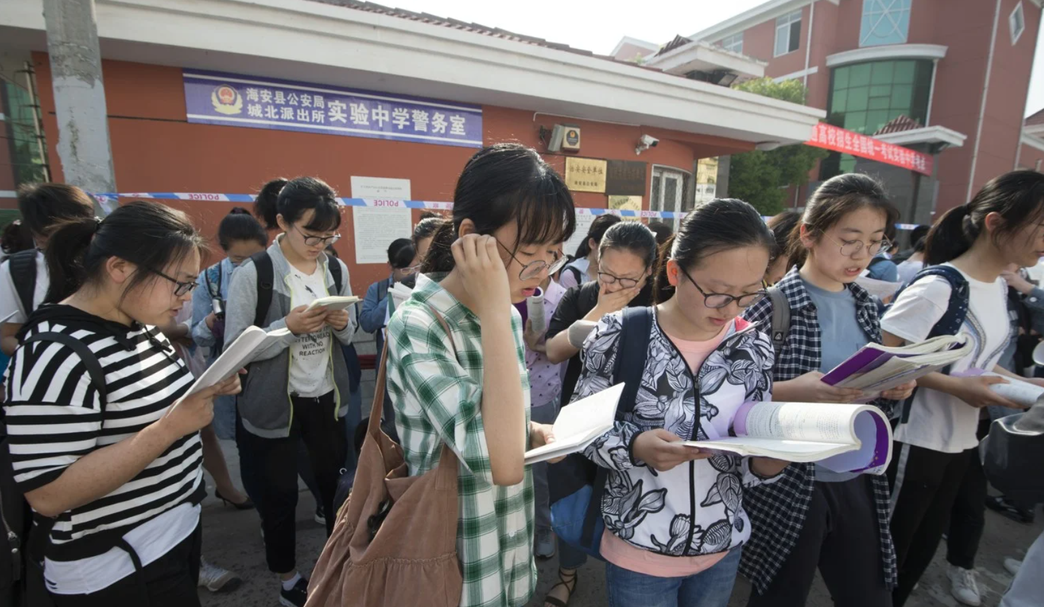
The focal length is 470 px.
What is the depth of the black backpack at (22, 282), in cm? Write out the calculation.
Edges: (28, 249), (26, 317)
True size ≈ 29.5 cm
Apparent size = √((28 − 26)² + (317 − 249)²) = 68 px
Depth = focal length × true size ÷ apparent size = 470 × 29.5 ÷ 68 = 203.9 cm
